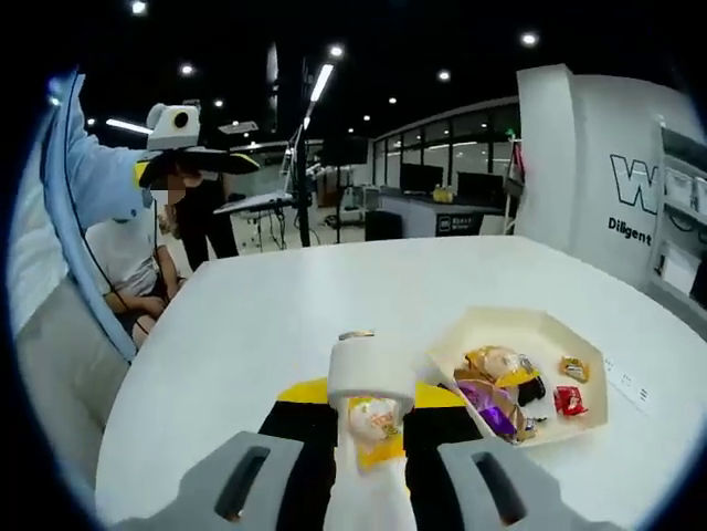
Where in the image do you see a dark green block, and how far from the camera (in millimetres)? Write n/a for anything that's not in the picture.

n/a

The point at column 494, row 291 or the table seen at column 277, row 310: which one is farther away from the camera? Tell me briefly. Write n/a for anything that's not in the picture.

The point at column 494, row 291 is deeper.

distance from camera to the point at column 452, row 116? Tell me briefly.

Approximately 3448 millimeters.

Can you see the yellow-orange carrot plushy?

No.

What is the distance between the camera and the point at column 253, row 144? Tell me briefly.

The camera is 4675 millimeters from the point at column 253, row 144.

